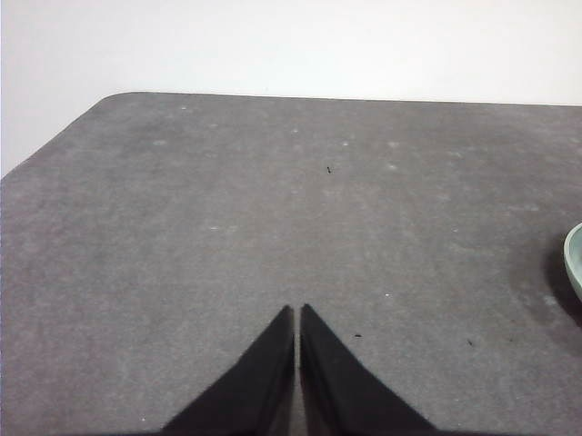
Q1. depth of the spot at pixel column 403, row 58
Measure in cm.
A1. about 65.9cm

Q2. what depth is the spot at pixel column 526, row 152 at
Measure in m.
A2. about 0.537m

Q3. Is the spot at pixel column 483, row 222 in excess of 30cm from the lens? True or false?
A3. true

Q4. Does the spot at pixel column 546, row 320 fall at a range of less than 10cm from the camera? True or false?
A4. false

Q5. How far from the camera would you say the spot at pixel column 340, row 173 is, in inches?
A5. about 18.2in

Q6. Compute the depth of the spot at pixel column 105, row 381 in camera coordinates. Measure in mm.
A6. about 233mm

